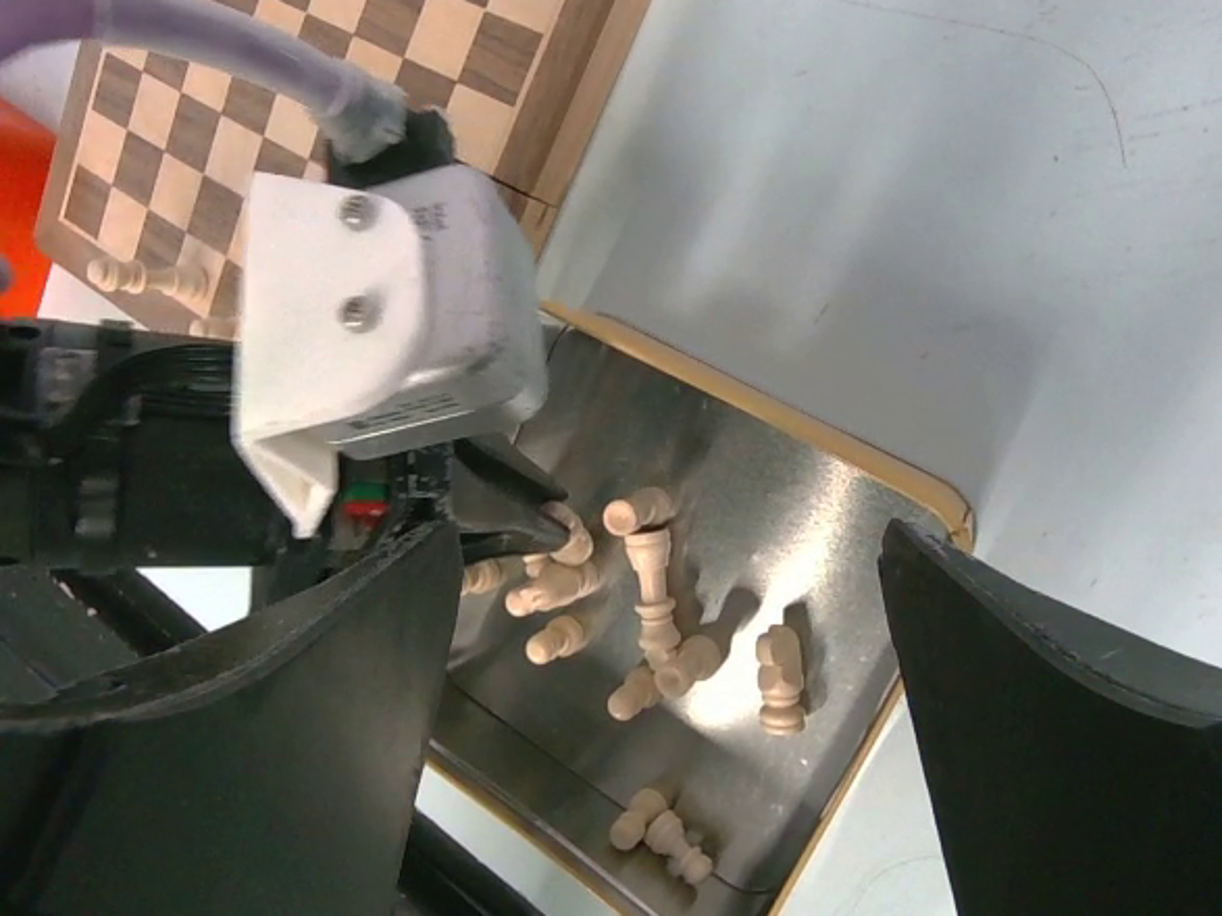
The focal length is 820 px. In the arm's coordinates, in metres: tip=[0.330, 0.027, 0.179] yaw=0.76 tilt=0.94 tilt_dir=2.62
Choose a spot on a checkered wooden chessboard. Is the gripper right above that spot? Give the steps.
Checkered wooden chessboard: pixel (502, 34)
Spot straight below the gripper: (833, 491)
Gap right in the picture ≈ -0.123 m
Gap up in the picture ≈ 0.179 m
Picture right, in the arm's axes = (cos(yaw), sin(yaw)) = (cos(0.76), sin(0.76)) = (0.725, 0.689)
Picture up, in the arm's axes = (-sin(yaw), cos(yaw)) = (-0.689, 0.725)
Move = gap right · picture right + gap up · picture up = -0.123 · (0.725, 0.689) + 0.179 · (-0.689, 0.725) = (-0.213, 0.045) m
New position = tip + move = (0.330, 0.027) + (-0.213, 0.045) = (0.117, 0.072) m
Length of the move = √((-0.213)² + 0.045²) = 0.218 m
Lined up (within 0.02 m)? 0.218 ≥ 0.02, so no
